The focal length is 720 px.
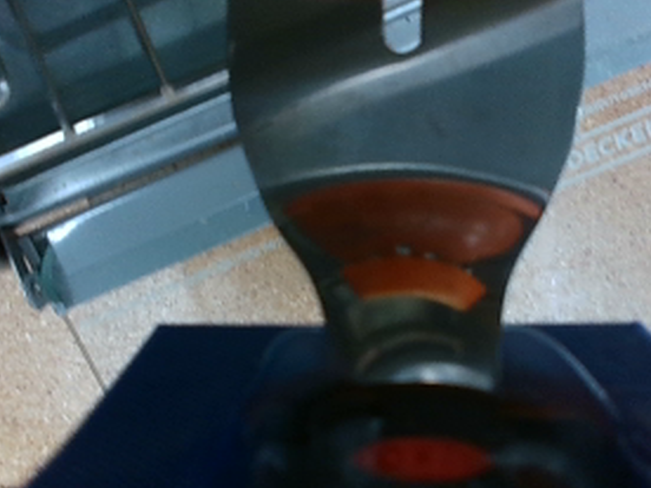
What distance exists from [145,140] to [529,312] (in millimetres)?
155

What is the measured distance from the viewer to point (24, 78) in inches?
7.18

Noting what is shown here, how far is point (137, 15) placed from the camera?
127 mm

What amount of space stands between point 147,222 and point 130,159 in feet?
0.07

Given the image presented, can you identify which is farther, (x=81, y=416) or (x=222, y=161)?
(x=81, y=416)

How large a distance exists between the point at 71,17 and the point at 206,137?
0.150 ft

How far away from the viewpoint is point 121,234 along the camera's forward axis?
0.623ft

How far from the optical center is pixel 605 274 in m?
0.26

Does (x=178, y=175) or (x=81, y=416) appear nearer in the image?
(x=178, y=175)

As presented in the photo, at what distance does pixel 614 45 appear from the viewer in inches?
7.38

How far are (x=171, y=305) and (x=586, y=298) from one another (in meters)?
0.15

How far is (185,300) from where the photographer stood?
0.26 m

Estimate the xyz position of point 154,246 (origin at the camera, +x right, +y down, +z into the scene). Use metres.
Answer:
(-0.045, 0.001, 0.192)

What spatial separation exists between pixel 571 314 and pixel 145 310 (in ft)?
0.51

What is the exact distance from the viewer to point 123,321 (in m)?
0.26

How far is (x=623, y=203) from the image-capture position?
25.8cm

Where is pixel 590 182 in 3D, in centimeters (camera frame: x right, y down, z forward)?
(9.5, -2.2, 25.7)

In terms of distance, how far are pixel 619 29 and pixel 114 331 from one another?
191 millimetres

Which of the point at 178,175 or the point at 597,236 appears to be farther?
the point at 597,236

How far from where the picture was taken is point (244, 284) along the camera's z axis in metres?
0.26

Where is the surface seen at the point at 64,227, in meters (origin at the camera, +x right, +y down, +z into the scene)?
(-0.067, -0.004, 0.187)
